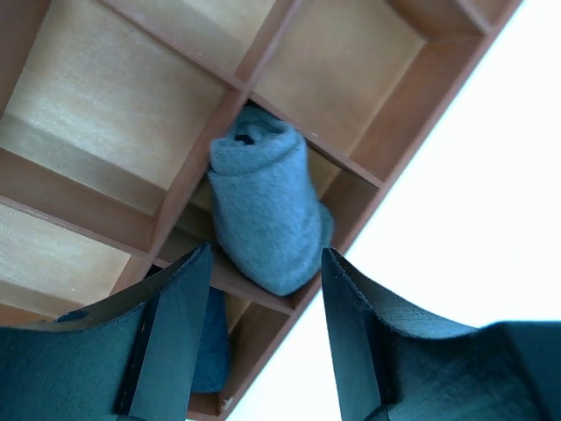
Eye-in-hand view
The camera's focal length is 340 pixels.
How far back from the lens is pixel (494, 293)? Tell me briefly.
Answer: In this image, the depth of pixel (494, 293) is roughly 31 centimetres.
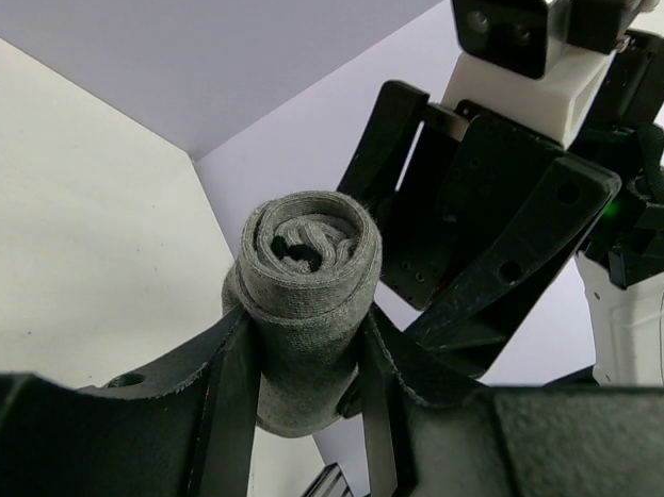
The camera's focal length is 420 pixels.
How far back from the lens is pixel (323, 168)? Tell me briefly.
Answer: In this image, the depth of pixel (323, 168) is roughly 87 centimetres.
